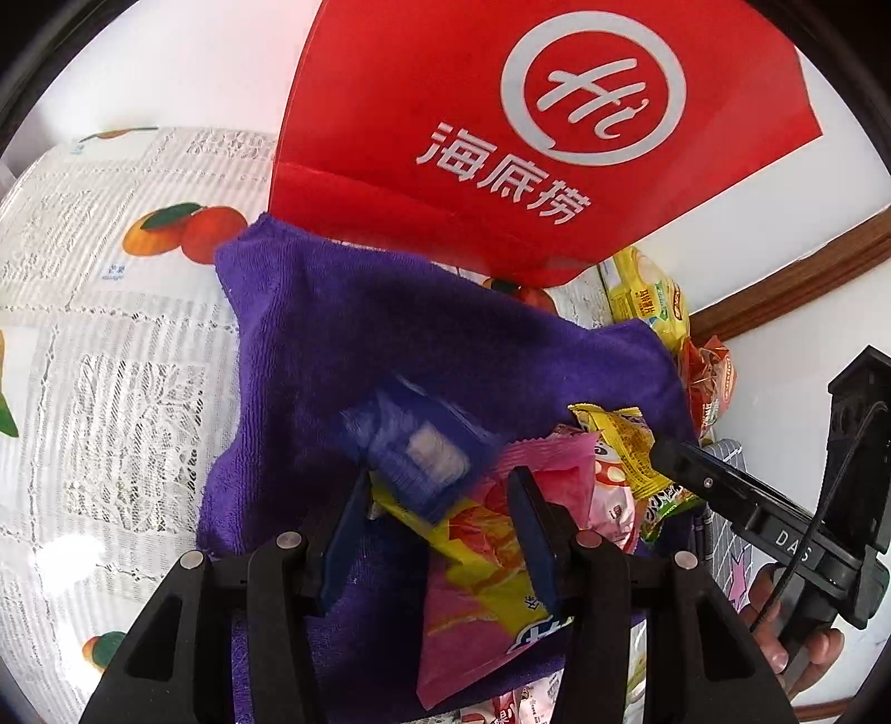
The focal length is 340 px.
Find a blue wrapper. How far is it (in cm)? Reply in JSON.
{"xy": [419, 441], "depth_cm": 11.8}
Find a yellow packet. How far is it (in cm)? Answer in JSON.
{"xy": [626, 433], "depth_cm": 20.0}
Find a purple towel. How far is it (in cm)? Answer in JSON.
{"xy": [329, 318], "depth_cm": 15.1}
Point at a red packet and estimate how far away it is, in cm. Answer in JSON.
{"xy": [518, 142], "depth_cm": 12.2}
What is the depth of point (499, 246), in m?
0.20
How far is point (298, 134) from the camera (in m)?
0.11
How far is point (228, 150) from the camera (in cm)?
17.0
